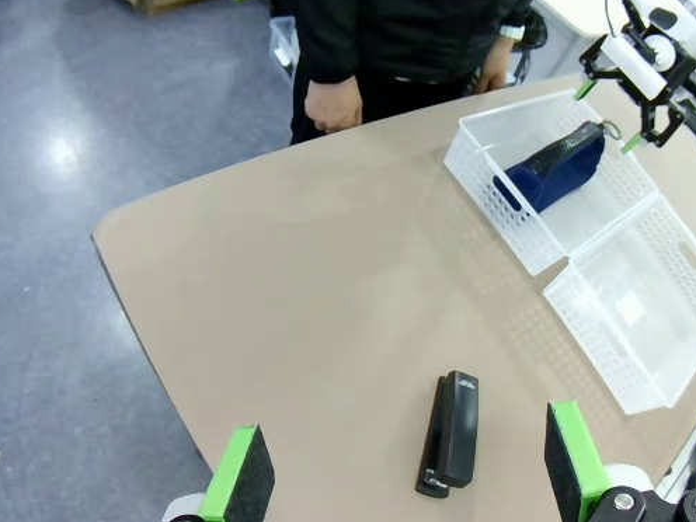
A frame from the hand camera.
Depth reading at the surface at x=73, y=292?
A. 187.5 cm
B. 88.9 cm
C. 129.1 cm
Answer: C
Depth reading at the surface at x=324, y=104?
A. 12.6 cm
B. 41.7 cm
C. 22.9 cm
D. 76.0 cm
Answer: D
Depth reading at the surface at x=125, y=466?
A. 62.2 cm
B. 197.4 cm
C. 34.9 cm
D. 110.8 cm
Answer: D
